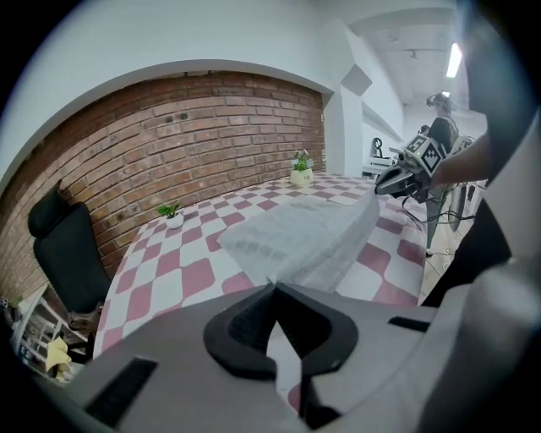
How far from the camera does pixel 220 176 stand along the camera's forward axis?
653 millimetres

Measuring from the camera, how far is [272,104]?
653 millimetres

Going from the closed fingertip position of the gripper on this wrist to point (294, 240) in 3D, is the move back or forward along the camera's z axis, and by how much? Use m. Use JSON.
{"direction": "forward", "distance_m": 0.149}

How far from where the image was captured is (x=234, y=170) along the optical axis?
0.69 m

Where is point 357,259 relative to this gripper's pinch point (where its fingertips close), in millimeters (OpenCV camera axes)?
(145, 20, 91)

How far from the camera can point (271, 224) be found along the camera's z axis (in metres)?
0.32

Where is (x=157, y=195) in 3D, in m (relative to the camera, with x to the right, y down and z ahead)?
(-0.570, -0.115, 0.496)

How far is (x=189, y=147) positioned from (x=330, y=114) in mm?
1103

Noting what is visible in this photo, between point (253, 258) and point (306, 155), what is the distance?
0.60 m

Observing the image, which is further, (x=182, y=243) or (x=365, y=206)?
(x=182, y=243)

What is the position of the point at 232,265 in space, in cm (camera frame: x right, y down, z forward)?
(-8.0, 8.9, 23.2)

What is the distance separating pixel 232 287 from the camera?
0.616ft

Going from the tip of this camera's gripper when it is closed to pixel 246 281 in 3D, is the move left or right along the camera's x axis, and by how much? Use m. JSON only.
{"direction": "left", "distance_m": 0.053}

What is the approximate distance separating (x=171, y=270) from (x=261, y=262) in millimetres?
209

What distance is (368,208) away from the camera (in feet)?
0.79

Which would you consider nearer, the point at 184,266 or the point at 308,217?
the point at 184,266

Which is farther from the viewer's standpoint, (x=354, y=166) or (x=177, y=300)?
(x=354, y=166)

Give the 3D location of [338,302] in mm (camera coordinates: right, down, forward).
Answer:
(42, 54, 68)

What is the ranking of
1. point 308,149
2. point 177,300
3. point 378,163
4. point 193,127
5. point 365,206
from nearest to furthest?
1. point 177,300
2. point 365,206
3. point 193,127
4. point 308,149
5. point 378,163

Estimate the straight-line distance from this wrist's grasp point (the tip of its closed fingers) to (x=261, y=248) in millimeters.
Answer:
138

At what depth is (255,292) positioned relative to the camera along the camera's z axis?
9.3 cm

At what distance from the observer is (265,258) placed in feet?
0.73

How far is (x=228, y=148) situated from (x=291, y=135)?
0.47 m

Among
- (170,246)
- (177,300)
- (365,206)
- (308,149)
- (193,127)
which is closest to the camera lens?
(177,300)

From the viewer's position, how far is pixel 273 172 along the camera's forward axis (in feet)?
2.74

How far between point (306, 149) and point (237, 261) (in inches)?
39.49

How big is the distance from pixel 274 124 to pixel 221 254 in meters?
0.83
